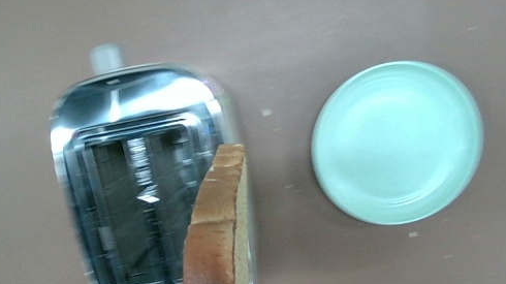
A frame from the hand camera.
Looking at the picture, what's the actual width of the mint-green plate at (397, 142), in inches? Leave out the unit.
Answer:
8.2
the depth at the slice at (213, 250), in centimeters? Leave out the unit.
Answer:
14.4
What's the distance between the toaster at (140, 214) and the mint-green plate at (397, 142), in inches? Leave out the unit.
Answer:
13.1
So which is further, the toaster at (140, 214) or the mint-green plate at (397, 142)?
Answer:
mint-green plate
